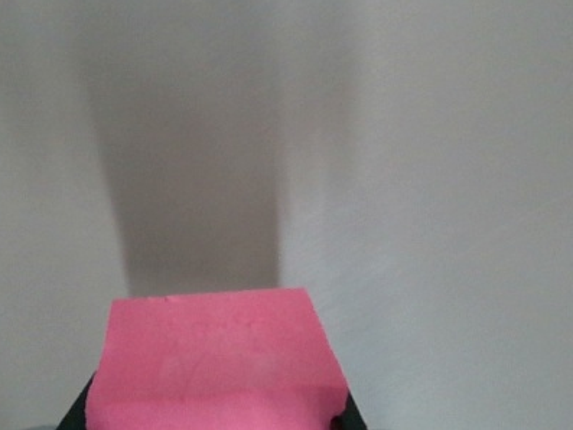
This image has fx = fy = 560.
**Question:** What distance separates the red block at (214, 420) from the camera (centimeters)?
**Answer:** About 12.4 centimeters from the camera.

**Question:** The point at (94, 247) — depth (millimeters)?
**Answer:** Approximately 225 millimeters.

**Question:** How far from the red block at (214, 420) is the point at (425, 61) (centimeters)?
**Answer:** They're about 15.1 centimeters apart.

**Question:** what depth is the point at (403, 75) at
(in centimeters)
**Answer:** 21.2 centimeters.

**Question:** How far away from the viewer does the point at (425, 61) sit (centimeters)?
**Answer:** The point at (425, 61) sits about 21.1 centimeters away.

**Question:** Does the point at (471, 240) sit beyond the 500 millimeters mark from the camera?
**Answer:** no

